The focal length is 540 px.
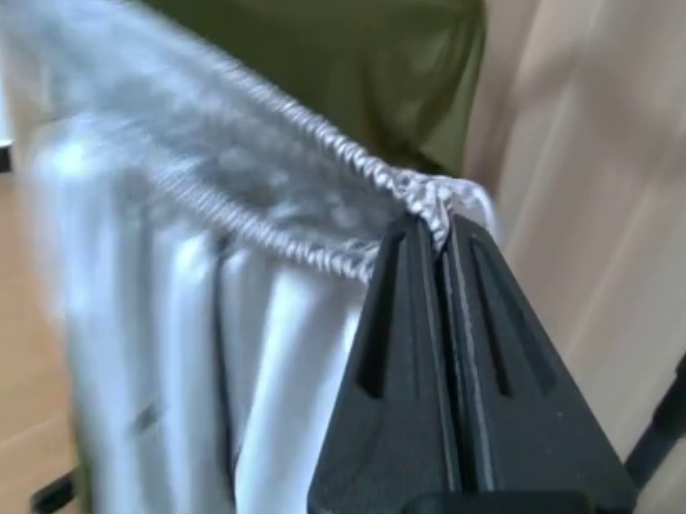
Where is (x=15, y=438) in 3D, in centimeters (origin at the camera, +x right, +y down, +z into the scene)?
(-61.8, 34.4, 108.2)

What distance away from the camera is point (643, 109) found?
519 mm

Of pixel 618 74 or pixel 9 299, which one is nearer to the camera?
pixel 618 74

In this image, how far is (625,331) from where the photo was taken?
628 mm

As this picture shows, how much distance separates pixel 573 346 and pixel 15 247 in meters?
1.424

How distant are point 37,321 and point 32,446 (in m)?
0.340

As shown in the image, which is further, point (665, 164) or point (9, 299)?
point (9, 299)

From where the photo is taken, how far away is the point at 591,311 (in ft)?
2.119

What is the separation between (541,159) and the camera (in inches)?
23.97

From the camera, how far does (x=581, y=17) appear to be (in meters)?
0.522

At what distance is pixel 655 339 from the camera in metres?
0.605

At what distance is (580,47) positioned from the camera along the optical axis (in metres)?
0.534

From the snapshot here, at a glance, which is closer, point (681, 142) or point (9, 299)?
point (681, 142)

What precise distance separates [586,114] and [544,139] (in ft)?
0.180

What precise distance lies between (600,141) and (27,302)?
1.313m

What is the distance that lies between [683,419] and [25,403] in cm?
118.5

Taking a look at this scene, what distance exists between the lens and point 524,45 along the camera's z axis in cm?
57.0

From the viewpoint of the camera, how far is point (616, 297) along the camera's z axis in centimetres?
61.9

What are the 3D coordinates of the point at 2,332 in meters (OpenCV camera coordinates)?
(-0.757, 0.170, 1.276)

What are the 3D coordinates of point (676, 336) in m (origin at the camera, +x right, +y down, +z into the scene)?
(0.385, 0.092, 0.590)

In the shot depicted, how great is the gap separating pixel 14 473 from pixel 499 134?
1.029 metres
